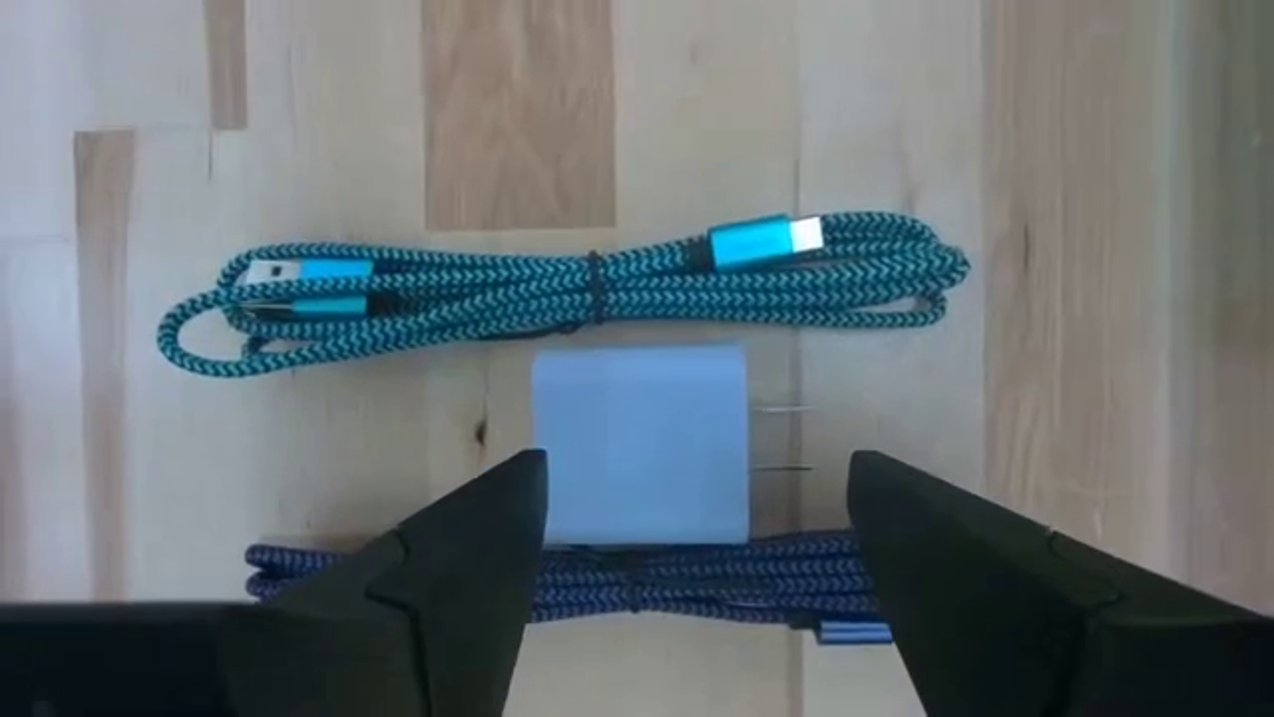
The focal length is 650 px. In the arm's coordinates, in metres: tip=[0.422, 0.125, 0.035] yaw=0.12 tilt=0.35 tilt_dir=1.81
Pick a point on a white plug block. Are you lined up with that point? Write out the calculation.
White plug block: pixel (641, 443)
Where the gripper would land: (696, 455)
Error right in the picture ≈ -0.011 m
Error up in the picture ≈ 0.002 m
Picture right, in the arm's axes = (cos(yaw), sin(yaw)) = (cos(0.12), sin(0.12)) = (0.993, 0.120)
Picture up, in the arm's axes = (-sin(yaw), cos(yaw)) = (-0.120, 0.993)
Move = error right × picture right + error up × picture up = -0.011 × (0.993, 0.120) + 0.002 × (-0.120, 0.993) = (-0.011, 0.001) m
Goal = tip + move = (0.422, 0.125) + (-0.011, 0.001) = (0.411, 0.126) m
Distance to move = √((-0.011)² + 0.001²) = 0.011 m
Lined up (within 0.02 m)? 0.011 < 0.02, so yes
